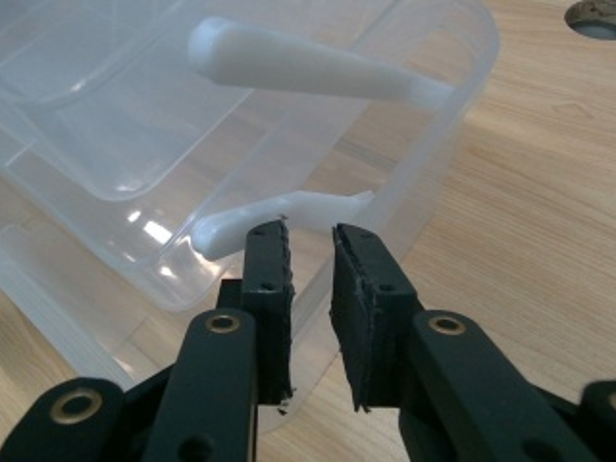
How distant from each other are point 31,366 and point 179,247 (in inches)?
3.92

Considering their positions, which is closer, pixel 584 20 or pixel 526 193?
pixel 526 193

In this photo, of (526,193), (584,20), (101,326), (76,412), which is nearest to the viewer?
(76,412)

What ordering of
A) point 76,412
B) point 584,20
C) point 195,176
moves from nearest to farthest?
point 76,412 → point 195,176 → point 584,20

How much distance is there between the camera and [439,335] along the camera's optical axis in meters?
0.068

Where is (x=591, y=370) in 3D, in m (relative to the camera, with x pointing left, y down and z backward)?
(-0.122, 0.060, -0.190)

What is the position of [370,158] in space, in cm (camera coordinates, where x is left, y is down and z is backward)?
(-3.8, -4.5, -26.5)

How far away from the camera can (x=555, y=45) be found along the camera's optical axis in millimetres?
305

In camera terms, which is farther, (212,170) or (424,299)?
(212,170)

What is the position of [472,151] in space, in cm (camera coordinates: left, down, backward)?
(-9.8, -4.8, -26.1)

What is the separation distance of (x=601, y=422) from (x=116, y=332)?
215mm

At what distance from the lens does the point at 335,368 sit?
0.197 m

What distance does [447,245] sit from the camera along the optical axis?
0.749 ft

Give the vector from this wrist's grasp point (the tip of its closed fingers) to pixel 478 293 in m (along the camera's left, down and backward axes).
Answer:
(-0.084, 0.024, -0.100)

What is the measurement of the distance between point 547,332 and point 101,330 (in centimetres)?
22.2

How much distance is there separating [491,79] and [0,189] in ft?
1.136

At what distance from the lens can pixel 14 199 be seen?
27.2 cm

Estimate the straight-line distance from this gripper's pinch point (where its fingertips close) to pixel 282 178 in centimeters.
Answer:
15.0

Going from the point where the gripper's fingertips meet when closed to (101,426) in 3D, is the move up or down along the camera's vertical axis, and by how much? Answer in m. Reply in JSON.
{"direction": "down", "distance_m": 0.018}

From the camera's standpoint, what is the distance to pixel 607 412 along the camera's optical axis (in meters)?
0.056

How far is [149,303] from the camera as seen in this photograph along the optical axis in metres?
0.224

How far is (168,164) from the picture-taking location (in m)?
0.269

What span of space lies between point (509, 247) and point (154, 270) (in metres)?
0.191

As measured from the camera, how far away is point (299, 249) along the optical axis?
23.4 cm

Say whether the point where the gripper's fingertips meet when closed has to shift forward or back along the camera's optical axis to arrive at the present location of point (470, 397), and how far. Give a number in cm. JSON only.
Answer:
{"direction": "back", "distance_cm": 5.7}

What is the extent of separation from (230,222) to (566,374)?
161 mm
